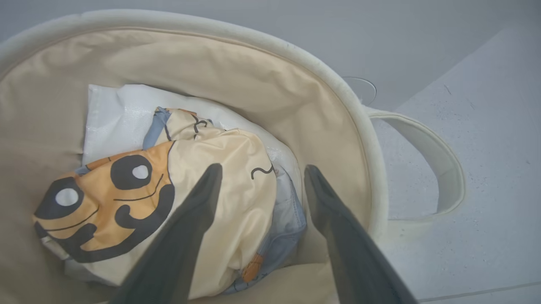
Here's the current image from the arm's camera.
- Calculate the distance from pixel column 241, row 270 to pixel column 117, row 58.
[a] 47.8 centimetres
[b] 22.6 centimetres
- b
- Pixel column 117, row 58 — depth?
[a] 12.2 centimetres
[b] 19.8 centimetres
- b
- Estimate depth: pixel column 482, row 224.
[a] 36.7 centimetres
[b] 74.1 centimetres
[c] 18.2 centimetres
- a
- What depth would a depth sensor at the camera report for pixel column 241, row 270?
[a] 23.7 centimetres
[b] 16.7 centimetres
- b
